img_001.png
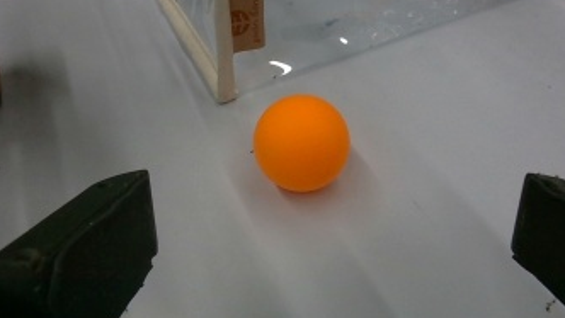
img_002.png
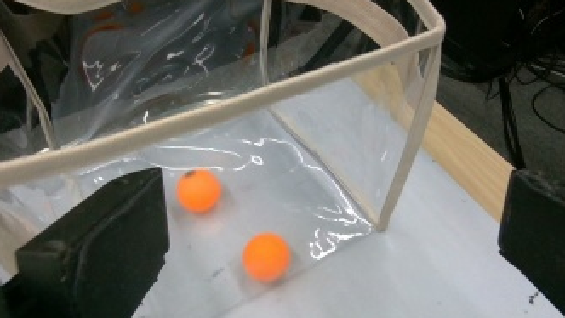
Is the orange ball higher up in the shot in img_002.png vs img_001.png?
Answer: no
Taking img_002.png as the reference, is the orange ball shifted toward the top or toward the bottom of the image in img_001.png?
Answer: toward the top
